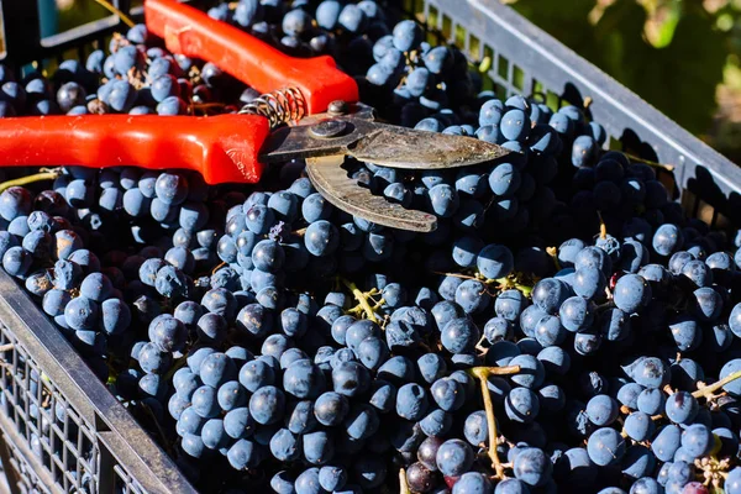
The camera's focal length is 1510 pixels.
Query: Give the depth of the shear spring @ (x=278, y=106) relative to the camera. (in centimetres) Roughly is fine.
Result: ~59 cm
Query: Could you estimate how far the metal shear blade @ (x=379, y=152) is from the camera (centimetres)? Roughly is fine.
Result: ~55 cm
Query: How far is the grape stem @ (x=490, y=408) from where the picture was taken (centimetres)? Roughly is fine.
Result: ~50 cm
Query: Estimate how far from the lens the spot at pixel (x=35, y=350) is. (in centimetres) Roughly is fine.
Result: ~52 cm
